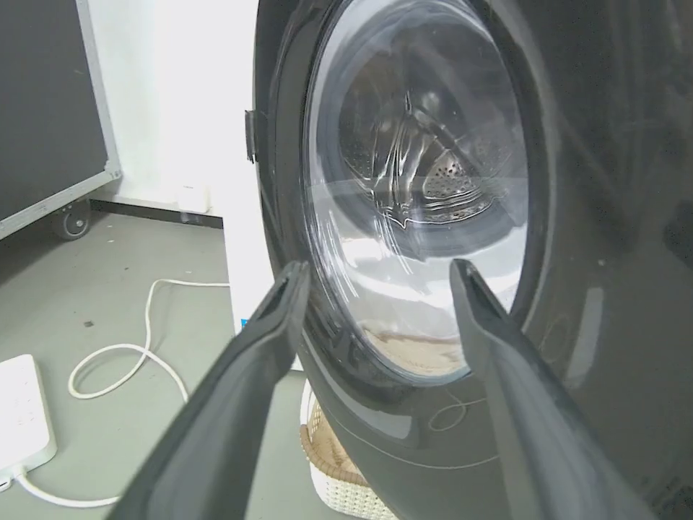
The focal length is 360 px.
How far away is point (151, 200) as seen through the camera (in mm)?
1228

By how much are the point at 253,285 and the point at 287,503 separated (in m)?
0.33

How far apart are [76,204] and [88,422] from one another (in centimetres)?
73.6

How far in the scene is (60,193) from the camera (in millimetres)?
993

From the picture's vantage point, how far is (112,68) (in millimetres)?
1022

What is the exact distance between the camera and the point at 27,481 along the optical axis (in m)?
0.54

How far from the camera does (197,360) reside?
29.58 inches

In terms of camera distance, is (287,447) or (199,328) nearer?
(287,447)

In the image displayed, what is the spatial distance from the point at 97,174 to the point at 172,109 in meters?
0.30

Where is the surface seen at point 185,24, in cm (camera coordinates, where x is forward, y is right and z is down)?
(93.1, -41.8, -61.1)

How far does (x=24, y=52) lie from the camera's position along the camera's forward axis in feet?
2.70

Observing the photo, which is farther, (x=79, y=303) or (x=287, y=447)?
(x=79, y=303)

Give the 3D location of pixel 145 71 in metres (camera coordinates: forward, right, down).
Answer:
(1.013, -0.556, -0.522)

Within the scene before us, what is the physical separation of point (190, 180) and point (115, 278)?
1.186 ft

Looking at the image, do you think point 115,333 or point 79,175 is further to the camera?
point 79,175

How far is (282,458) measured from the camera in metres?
0.58

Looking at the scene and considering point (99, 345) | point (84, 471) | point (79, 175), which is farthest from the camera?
point (79, 175)

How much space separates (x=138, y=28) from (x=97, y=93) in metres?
0.22

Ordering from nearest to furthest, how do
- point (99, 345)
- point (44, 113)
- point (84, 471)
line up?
point (84, 471), point (99, 345), point (44, 113)

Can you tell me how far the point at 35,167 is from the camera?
91.0 cm

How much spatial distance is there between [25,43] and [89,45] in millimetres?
183

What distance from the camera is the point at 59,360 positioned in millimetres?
742

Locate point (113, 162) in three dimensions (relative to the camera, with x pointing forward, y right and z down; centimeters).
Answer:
(115.0, -71.4, -30.2)
